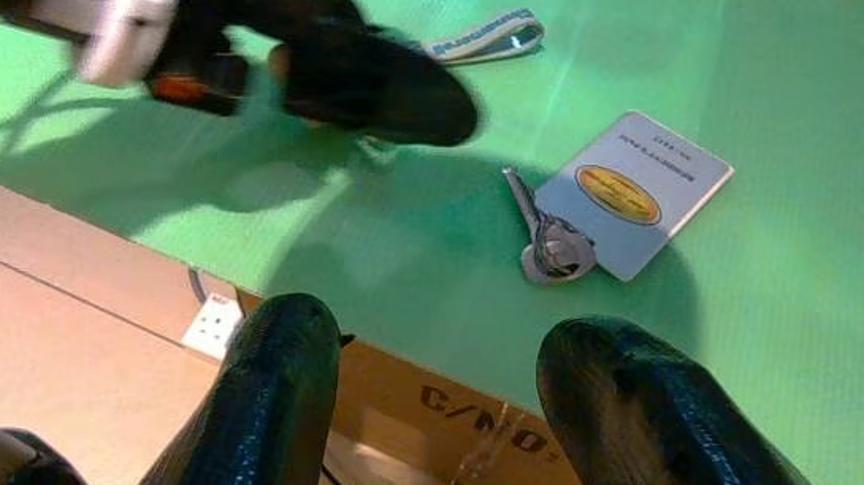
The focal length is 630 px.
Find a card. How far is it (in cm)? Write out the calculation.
Pixel: (636, 184)
Opposite edges: (591, 145), (679, 229)
Span in the image = √((679 − 591)² + (229 − 145)²) = 122 px
Physical span ≈ 5.0 cm
Depth = focal length × physical span / span in the image = 630 × 5.0 / 122 = 25.8 cm
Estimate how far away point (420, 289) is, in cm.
23.1
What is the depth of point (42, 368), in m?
0.820
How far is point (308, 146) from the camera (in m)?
0.261
